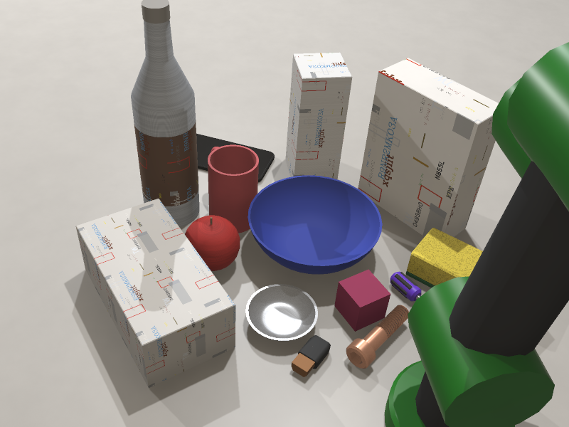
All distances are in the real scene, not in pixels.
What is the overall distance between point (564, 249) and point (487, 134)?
1.138ft

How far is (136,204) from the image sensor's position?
2.908 feet

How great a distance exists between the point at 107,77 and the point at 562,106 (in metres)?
0.910

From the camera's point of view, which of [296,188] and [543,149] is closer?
[543,149]

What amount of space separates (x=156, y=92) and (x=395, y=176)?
13.45 inches

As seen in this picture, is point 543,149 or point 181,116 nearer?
point 543,149

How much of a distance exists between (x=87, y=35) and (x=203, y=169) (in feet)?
1.642

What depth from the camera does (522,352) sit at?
513mm

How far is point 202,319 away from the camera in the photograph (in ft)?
2.124

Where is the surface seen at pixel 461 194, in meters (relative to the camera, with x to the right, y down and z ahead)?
(0.227, -0.024, 0.805)

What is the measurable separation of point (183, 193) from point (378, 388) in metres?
0.348

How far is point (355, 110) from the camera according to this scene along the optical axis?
1.104m

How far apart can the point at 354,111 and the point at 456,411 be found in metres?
0.670

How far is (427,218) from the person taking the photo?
85.0 centimetres

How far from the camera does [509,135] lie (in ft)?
1.674

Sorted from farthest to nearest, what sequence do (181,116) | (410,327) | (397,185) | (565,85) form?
(397,185) > (181,116) > (410,327) > (565,85)

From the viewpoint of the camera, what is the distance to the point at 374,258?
83.3cm

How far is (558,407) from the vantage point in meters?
0.680

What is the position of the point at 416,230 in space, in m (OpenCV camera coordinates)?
(0.185, 0.024, 0.877)

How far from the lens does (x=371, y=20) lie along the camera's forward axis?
138.2 centimetres

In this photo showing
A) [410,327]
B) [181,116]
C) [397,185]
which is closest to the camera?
[410,327]

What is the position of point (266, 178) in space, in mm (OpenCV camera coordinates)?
(-27, -53, 947)

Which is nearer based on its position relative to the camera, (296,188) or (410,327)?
(410,327)
